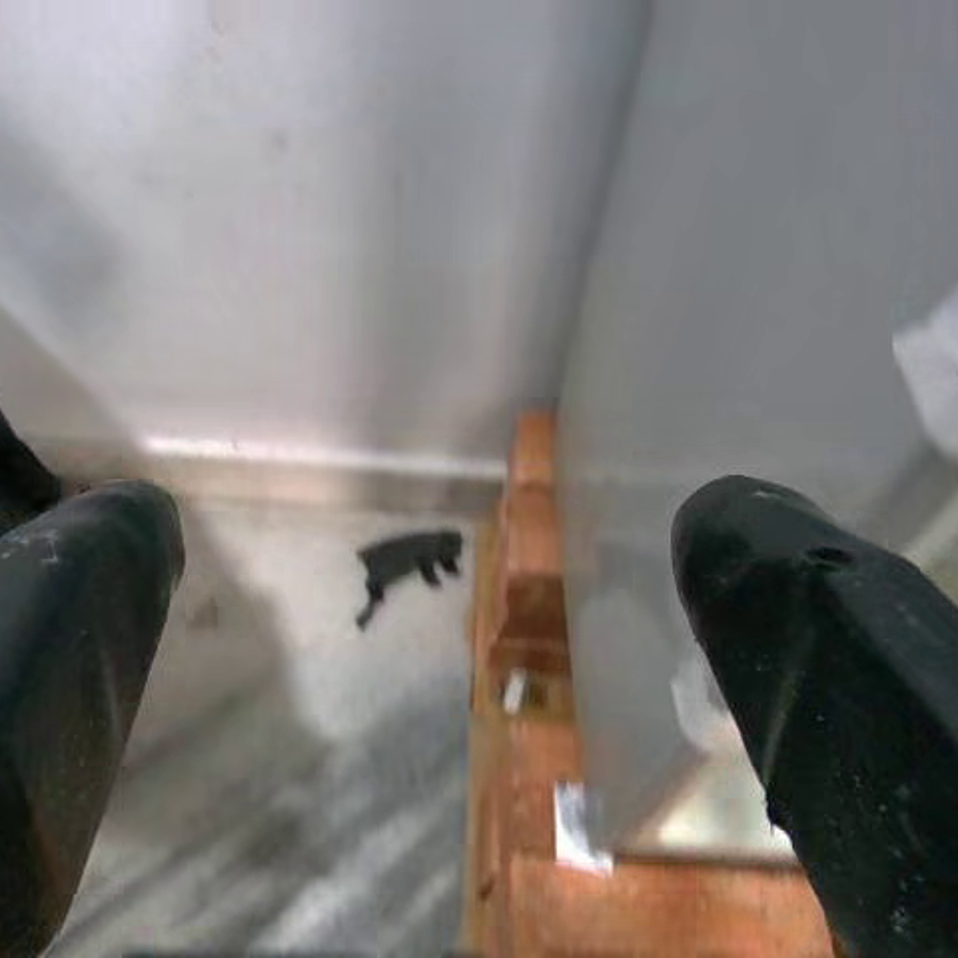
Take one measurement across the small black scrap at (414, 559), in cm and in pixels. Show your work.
Actual size ≈ 12.7 cm
Endpoints: (365, 587), (459, 534)
Size in pixels = √((459 − 365)² + (587 − 534)²) = 108 px
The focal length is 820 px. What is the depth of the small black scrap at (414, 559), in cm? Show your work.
Depth = focal length × actual size / size in pixels = 820 × 12.7 / 108 = 96.4 cm
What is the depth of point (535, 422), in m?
0.79
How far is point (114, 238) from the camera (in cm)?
72.7
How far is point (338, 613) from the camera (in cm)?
88.9
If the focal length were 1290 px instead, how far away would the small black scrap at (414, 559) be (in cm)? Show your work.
Depth = focal length × actual size / size in pixels = 1290 × 12.7 / 108 = 151.7 cm
